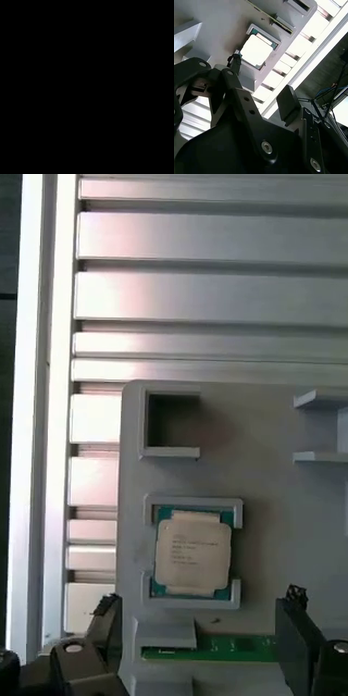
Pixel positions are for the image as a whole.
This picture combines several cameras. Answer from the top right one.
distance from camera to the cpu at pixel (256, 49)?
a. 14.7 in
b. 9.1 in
b

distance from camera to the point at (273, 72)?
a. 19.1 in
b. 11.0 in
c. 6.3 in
b

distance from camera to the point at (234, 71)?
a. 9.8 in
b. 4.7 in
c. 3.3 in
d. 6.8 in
b

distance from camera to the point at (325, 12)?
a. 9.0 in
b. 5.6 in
a

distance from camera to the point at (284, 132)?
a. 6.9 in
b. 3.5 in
b

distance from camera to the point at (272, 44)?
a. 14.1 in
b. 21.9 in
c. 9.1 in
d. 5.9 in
c

